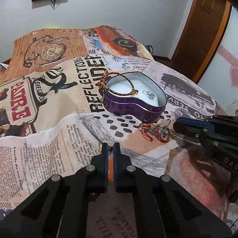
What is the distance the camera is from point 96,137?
13.6 centimetres

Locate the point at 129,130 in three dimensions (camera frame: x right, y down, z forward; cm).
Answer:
(1.4, 1.6, 15.3)

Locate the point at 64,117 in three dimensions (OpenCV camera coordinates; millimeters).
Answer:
(-76, -2, 144)

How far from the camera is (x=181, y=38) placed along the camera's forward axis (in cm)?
141.1

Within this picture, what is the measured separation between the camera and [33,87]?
0.604 feet

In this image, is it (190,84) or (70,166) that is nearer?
(70,166)

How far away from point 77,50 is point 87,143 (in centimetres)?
44.9

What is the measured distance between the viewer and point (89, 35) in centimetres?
56.4

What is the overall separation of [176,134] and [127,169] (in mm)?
122

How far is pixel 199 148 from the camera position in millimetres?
134

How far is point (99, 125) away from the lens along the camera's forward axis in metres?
0.150

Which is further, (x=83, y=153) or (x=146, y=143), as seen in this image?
(x=146, y=143)

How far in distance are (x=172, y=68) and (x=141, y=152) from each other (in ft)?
7.187

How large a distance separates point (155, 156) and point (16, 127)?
0.693 feet

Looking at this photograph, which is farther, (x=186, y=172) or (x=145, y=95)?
(x=145, y=95)

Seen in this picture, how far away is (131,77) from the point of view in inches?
8.02

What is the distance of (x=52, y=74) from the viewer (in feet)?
0.777
